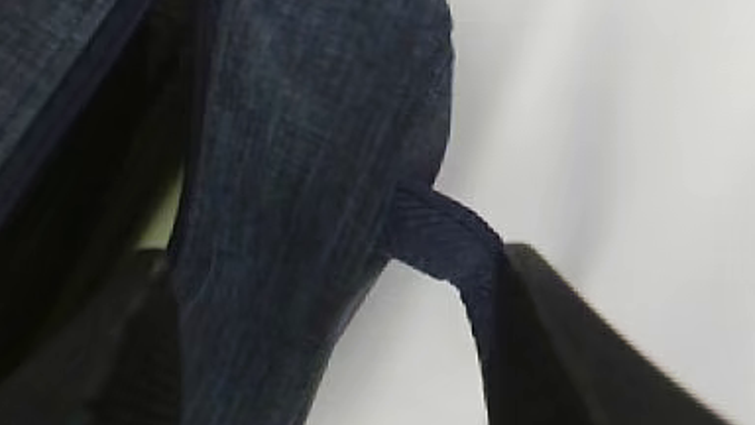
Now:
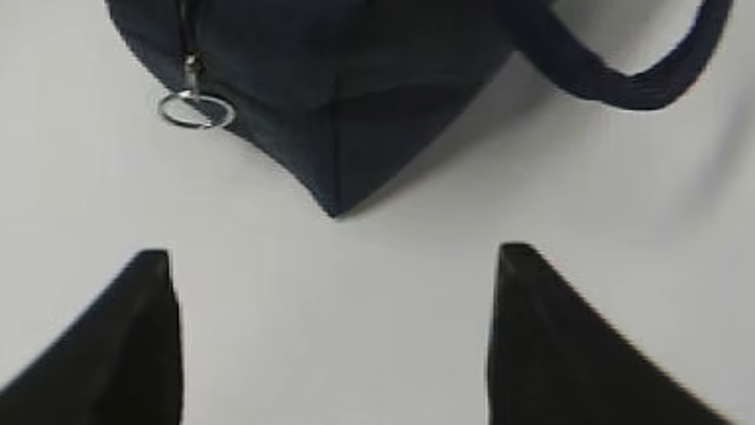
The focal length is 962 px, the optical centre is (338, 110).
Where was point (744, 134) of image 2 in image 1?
hidden
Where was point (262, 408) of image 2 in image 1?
out of view
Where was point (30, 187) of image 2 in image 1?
out of view
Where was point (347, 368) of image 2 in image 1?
out of view
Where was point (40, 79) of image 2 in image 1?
out of view
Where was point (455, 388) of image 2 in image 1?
out of view
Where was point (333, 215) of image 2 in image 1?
out of view
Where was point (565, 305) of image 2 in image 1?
on the gripper
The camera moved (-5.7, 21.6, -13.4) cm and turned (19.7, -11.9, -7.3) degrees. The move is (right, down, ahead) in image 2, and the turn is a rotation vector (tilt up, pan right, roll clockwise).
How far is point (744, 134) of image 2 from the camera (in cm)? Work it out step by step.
Same point in image 1: hidden, so can't triangulate
Depth ≈ 41.7 cm
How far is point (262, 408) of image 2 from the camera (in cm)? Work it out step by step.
Same point in image 1: out of view, so can't triangulate
Depth ≈ 39.2 cm
